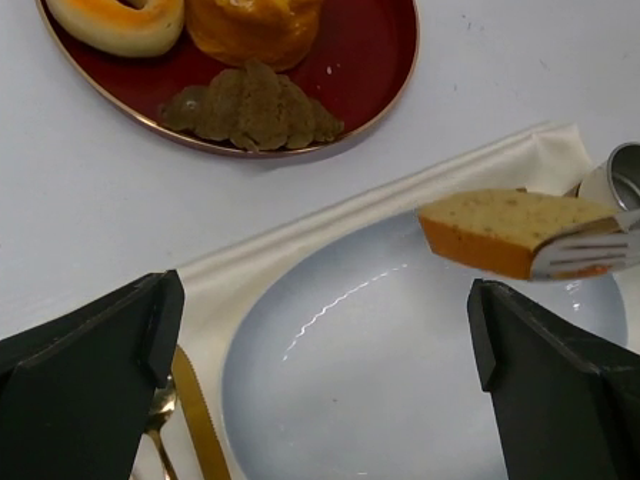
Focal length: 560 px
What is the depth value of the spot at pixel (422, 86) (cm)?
approx. 48.9 centimeters
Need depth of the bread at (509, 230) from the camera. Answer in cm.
approx. 29.0 centimeters
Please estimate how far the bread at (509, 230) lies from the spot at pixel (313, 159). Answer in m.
approx. 0.183 meters
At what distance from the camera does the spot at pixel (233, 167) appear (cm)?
approx. 40.8 centimeters
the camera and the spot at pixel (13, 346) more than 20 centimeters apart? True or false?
false
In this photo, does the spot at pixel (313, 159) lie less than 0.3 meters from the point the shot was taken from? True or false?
false
